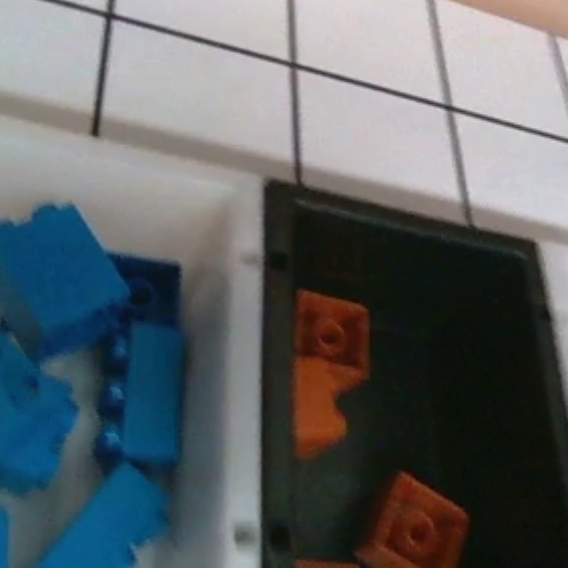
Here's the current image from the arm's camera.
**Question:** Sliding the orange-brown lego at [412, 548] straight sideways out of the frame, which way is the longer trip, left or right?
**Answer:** left

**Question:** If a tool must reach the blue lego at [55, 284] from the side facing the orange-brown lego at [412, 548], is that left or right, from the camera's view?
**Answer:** right

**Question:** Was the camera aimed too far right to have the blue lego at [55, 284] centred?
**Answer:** yes

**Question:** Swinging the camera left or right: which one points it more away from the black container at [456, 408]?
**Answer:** left

